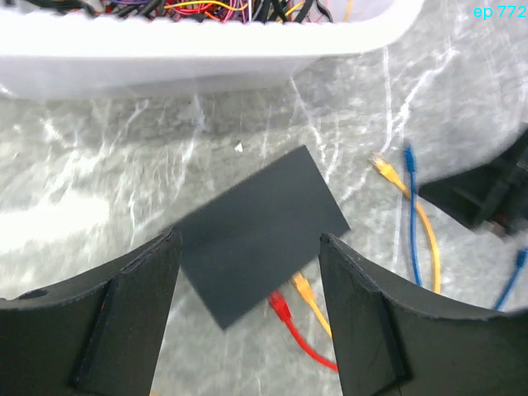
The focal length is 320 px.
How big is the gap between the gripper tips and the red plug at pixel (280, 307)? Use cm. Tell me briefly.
The distance from the fingertips to the red plug at pixel (280, 307) is 17.1cm.
